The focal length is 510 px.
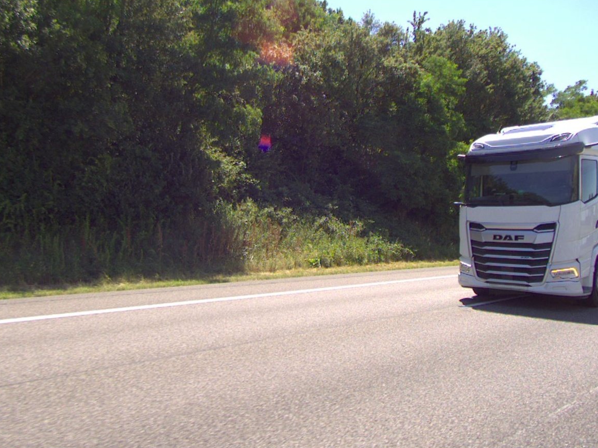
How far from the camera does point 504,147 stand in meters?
11.2

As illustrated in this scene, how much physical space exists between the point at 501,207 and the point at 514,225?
0.46 m

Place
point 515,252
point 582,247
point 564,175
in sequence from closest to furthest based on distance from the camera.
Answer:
point 582,247, point 515,252, point 564,175

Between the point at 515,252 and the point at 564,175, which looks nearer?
the point at 515,252

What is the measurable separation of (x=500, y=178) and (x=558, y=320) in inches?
180

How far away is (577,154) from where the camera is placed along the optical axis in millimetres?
10407

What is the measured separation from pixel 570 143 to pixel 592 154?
0.52 metres

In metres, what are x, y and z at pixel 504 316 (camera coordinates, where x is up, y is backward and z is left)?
(-1.54, -9.03, -3.84)

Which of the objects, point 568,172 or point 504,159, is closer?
point 504,159

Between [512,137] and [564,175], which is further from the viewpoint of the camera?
[564,175]

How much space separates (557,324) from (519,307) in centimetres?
188

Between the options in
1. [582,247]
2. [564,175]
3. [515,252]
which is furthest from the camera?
[564,175]

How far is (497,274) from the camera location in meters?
11.1

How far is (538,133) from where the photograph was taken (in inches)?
425

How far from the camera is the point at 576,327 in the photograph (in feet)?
26.5

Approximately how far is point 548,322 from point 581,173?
342cm

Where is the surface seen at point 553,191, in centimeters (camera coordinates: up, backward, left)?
(62, -1046, -539)

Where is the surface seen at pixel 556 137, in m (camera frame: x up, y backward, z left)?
(1.67, -10.55, -5.47)

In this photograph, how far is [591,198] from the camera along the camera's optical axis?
10.5 meters

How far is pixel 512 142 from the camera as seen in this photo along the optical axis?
11.1 m

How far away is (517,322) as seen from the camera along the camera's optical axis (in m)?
8.51

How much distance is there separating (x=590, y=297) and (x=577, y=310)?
1276 millimetres

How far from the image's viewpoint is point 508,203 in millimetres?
10941
